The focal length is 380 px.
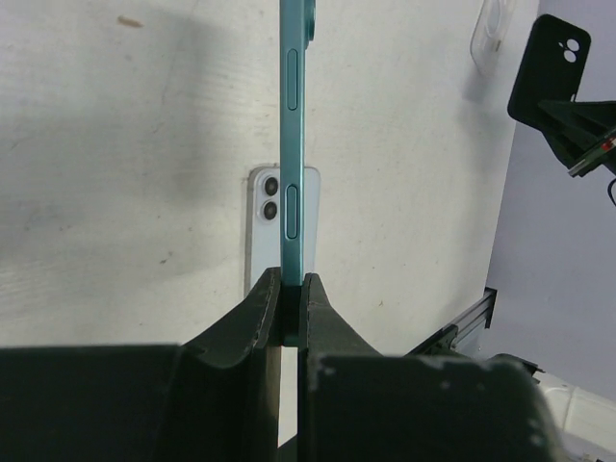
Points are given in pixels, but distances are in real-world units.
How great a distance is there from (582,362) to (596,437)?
0.35 meters

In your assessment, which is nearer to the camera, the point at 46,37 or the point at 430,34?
the point at 46,37

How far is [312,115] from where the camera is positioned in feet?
0.99

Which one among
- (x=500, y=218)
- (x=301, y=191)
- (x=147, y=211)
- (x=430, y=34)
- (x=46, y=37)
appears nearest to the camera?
(x=301, y=191)

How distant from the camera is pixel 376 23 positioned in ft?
1.10

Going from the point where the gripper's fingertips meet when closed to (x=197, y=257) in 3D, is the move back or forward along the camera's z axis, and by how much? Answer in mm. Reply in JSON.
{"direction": "forward", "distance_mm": 102}

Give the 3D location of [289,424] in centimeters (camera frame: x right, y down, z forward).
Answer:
(-0.3, 3.0, 6.1)

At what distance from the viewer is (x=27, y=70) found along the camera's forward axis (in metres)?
0.17

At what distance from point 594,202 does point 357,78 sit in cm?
59.5

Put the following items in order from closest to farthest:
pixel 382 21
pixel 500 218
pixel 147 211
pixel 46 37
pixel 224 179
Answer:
pixel 46 37
pixel 147 211
pixel 224 179
pixel 382 21
pixel 500 218

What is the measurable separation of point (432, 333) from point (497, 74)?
41.7 centimetres

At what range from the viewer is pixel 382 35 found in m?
0.34

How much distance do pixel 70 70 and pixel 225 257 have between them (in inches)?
5.58

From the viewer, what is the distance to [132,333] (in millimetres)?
228

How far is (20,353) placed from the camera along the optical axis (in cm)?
3.4

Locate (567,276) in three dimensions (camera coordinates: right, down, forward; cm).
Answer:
(50.6, 8.0, 72.5)

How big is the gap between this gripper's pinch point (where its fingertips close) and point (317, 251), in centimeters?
19.5

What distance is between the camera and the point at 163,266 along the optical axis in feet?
0.77

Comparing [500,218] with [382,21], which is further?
[500,218]

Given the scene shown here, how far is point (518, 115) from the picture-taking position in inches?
17.57

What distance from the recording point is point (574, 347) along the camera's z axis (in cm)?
73.7

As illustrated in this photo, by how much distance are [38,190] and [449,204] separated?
49.9 cm

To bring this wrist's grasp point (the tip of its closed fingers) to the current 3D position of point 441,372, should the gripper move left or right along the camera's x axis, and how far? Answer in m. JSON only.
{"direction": "right", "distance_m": 0.017}

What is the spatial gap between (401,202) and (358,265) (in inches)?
3.86

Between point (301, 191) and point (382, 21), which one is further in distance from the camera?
point (382, 21)

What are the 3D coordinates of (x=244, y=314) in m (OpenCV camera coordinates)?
(-0.016, 0.020, 0.098)

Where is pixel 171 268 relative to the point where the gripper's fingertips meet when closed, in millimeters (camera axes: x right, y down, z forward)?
(-80, 3, 89)
